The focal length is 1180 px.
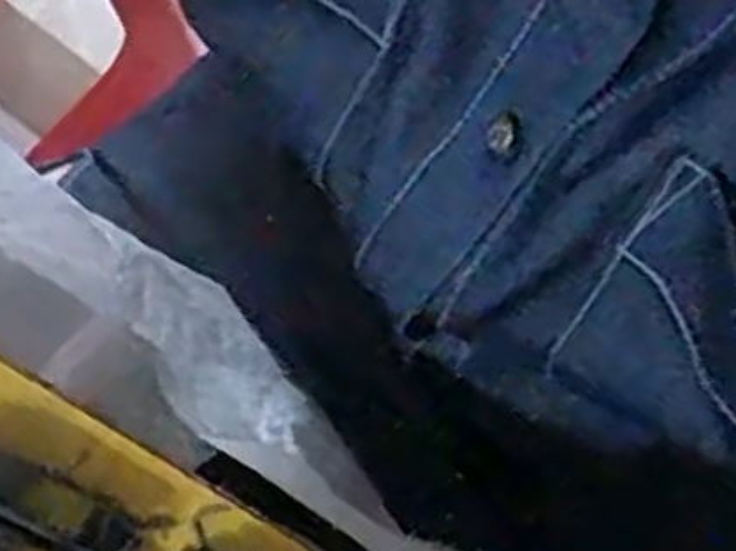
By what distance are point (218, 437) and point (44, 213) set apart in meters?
0.142

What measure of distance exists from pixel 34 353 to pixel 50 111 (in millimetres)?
664

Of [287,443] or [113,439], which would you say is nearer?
[113,439]

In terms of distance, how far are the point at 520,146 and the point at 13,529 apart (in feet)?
0.629

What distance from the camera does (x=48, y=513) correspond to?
13.89 inches

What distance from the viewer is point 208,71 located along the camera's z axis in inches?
24.85

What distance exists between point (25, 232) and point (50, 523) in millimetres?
207

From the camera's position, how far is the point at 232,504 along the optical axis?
0.360 metres

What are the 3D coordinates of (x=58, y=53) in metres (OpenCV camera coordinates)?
(-0.318, -0.229, 1.204)

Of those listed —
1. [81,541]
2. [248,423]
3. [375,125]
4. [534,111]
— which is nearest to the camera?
[534,111]

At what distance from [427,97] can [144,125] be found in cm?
36.4

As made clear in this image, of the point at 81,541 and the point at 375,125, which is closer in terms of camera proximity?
the point at 375,125

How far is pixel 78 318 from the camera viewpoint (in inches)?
23.52

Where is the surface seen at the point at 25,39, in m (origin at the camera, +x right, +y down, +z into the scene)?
(-0.349, -0.241, 1.189)

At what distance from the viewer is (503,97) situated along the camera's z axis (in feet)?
0.909

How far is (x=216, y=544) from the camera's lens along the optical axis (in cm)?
35.5

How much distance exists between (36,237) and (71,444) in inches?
7.59

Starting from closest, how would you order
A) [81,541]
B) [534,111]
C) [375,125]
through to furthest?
[534,111], [375,125], [81,541]

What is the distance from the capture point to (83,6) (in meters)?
1.071

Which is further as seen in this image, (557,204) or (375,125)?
(375,125)

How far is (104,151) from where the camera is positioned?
0.623m

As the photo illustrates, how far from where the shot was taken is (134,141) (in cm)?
62.6

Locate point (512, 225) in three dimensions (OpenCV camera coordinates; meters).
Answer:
(0.034, -0.012, 0.286)
